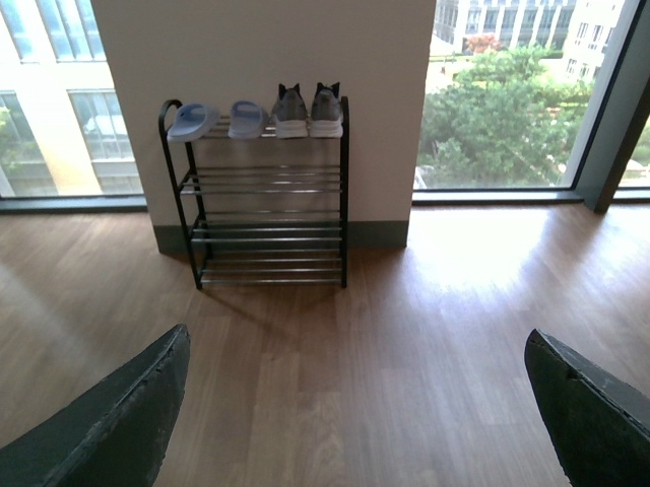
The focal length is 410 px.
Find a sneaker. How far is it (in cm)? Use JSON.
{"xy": [326, 107], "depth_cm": 106.4}
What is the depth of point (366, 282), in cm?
130.0
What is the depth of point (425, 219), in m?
1.64
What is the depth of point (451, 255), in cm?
143.3
